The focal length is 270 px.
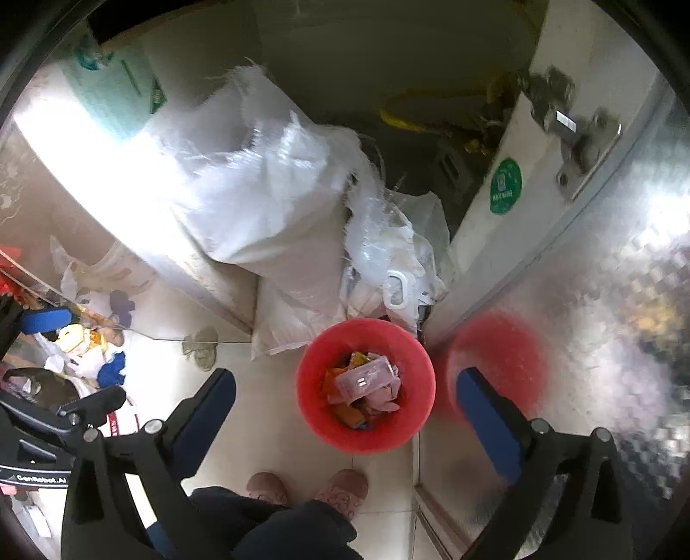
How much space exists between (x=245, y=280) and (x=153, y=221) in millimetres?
270

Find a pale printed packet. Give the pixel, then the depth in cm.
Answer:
[365, 379], 53.2 cm

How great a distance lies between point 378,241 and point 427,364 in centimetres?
20.5

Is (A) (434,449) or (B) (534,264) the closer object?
(B) (534,264)

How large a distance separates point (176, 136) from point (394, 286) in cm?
37.5

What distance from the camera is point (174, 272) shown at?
10.89 inches

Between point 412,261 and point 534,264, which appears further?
point 412,261

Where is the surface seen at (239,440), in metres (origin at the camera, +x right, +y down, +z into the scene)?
(-0.278, 0.381, 0.566)

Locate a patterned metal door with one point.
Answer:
(604, 280)

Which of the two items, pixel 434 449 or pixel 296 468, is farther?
pixel 296 468

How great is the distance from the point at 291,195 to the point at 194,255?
19.7 cm

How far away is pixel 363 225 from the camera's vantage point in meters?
0.324

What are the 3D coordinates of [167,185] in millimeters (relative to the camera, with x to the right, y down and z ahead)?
(-153, -93, 171)

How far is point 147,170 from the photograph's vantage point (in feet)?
0.631

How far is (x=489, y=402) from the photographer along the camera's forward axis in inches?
2.93

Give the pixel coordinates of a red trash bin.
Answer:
(414, 371)

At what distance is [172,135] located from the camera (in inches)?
7.53

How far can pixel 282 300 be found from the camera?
1.724ft

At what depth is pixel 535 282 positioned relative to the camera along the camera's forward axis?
158 mm

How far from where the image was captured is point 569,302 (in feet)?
0.396
